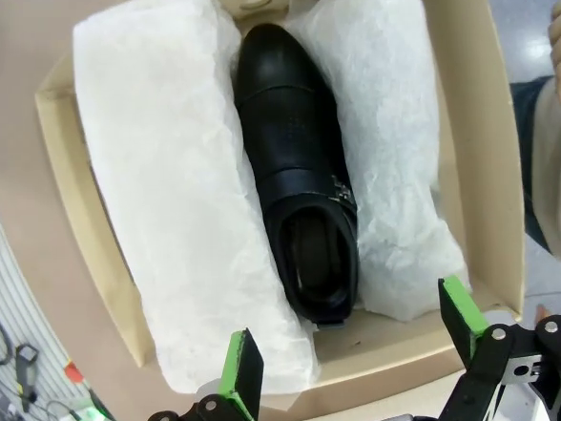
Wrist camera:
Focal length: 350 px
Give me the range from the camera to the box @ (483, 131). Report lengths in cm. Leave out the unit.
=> 27.6
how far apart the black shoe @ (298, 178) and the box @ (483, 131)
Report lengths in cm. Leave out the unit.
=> 18.2
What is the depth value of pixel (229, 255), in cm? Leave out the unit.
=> 25.0
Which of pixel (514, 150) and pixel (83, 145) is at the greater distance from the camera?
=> pixel (83, 145)
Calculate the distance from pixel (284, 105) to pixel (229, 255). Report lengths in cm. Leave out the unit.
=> 11.9
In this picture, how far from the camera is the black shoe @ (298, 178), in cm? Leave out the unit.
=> 25.0
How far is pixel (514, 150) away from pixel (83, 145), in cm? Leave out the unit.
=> 40.3
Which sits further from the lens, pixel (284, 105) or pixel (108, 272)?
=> pixel (108, 272)
